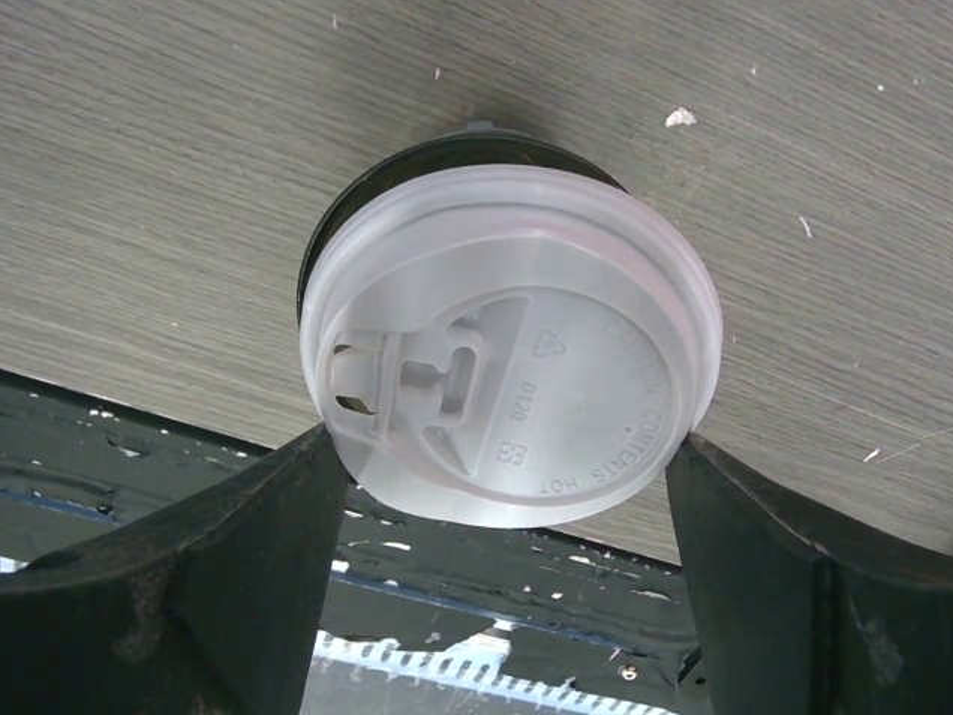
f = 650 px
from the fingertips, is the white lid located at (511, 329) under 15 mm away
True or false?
False
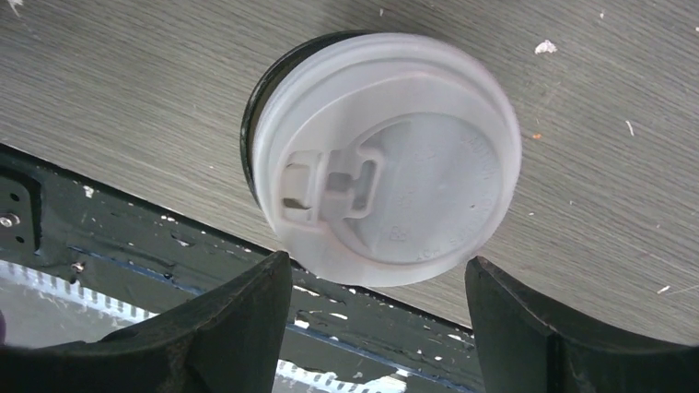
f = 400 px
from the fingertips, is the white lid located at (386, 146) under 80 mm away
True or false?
True
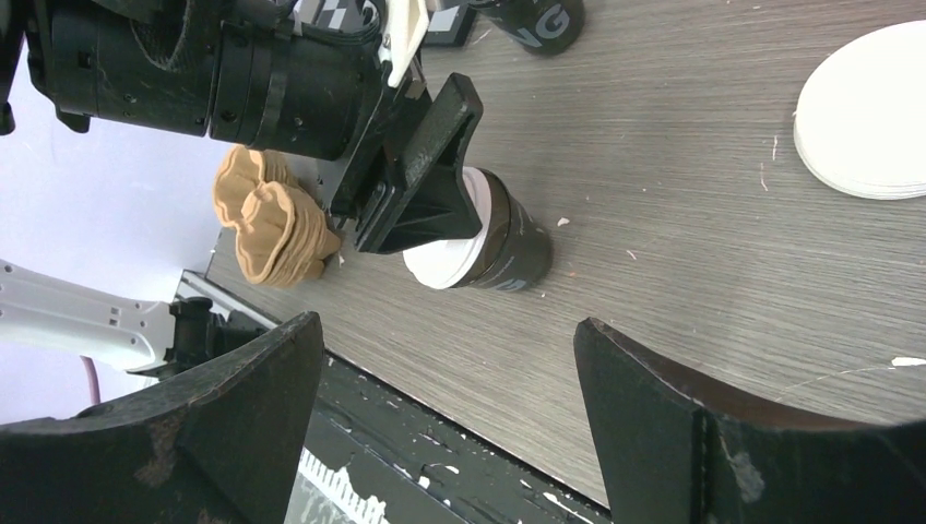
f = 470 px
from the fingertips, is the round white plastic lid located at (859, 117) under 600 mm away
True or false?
True
